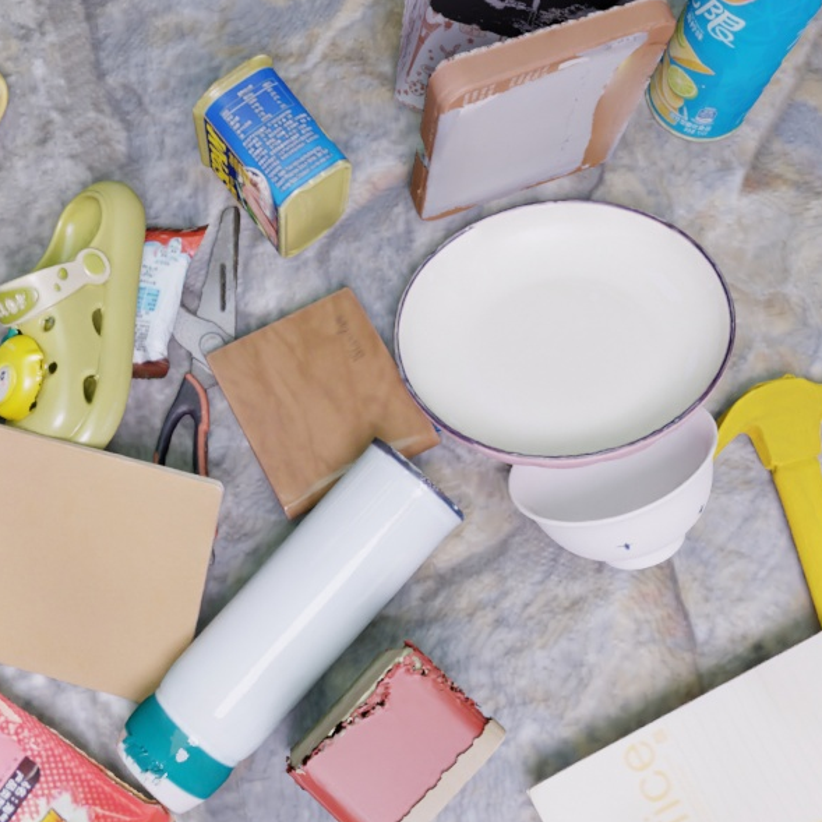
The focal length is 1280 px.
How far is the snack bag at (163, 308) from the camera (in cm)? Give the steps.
Edges: (176, 229), (159, 378)
True size across the view ~ 9.0 cm
Size in the image = sqrt((176 - 159)**2 + (378 - 229)**2) = 150 px
Distance = focal length * true size / size in the image = 1280 * 9.0 / 150 = 76.8 cm
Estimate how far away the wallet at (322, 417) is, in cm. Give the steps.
Edges: (227, 343), (312, 507)
True size across the view ~ 10.9 cm
Size in the image = sqrt((312 - 227)**2 + (507 - 343)**2) = 185 px
Distance = focal length * true size / size in the image = 1280 * 10.9 / 185 = 75.4 cm
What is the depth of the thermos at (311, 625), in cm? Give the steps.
Edges: (423, 475), (142, 786)
True size across the view ~ 22.8 cm
Size in the image = sqrt((423 - 142)**2 + (786 - 475)**2) = 419 px
Distance = focal length * true size / size in the image = 1280 * 22.8 / 419 = 69.7 cm
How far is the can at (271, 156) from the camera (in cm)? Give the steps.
Edges: (215, 82), (329, 229)
True size across the view ~ 11.1 cm
Size in the image = sqrt((329 - 215)**2 + (229 - 82)**2) = 186 px
Distance = focal length * true size / size in the image = 1280 * 11.1 / 186 = 76.4 cm
